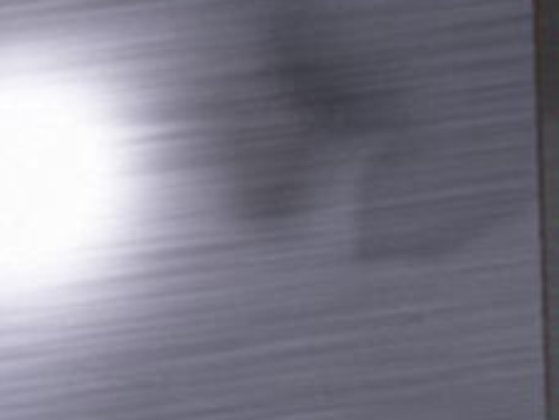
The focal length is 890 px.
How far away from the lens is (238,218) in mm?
213

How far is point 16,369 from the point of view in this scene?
0.750 ft

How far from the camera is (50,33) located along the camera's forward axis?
0.198 meters

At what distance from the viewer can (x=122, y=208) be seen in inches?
8.38

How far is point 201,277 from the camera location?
0.219m

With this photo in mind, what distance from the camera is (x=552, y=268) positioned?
3.709 ft

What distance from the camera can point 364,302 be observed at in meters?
0.221
